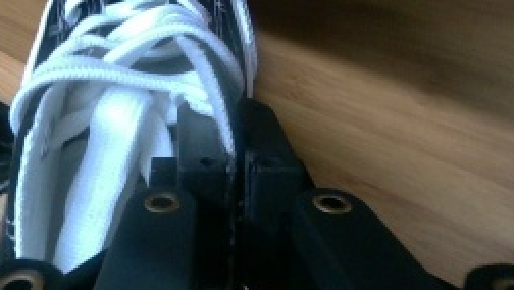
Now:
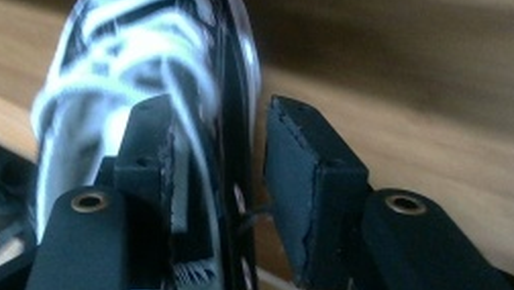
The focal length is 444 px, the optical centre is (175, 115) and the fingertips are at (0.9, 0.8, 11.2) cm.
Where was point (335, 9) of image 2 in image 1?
out of view
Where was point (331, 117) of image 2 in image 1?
[335, 92]
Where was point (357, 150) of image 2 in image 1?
[361, 129]
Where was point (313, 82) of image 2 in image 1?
[318, 55]
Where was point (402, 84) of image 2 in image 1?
[413, 64]
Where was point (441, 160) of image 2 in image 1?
[447, 145]
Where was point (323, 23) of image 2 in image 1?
out of view
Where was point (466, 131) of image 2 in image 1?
[475, 117]
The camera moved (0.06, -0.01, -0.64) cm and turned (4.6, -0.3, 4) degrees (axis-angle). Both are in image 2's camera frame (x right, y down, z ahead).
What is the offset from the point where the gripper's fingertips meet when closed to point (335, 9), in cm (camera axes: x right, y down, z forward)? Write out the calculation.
Same point in image 1: out of view, so can't triangulate
Estimated depth ≈ 23.1 cm
Right of the camera = (x − centre x) × depth / focal length = (335 − 175) × 23.1 / 444 = 8.3 cm
Down from the camera = (y − centre y) × depth / focal length = (9 − 115) × 23.1 / 444 = -5.5 cm
Offset = (right, down, depth) − fingertips = (8.3, -5.5, 23.1) − (0.9, 0.8, 11.2) = (7.4, -6.3, 11.9) cm
Between the fingers? no
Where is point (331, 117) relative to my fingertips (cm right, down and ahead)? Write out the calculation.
Same point in image 1: (335, 92)
Lens distortion: small
Corrected for the turn = (335, 92) rotated by (-4.6, 0.3, -4) degrees = (337, 116)
Shift in x = 337 − 331 = 6 px, too small to triangulate
Estimated depth ≈ 18.8 cm
Right of the camera = (x − centre x) × depth / focal length = (331 − 175) × 18.8 / 444 = 6.6 cm
Down from the camera = (y − centre y) × depth / focal length = (117 − 115) × 18.8 / 444 = 0.1 cm
Offset = (right, down, depth) − fingertips = (6.6, 0.1, 18.8) − (0.9, 0.8, 11.2) = (5.7, -0.7, 7.6) cm
Between the fingers? no
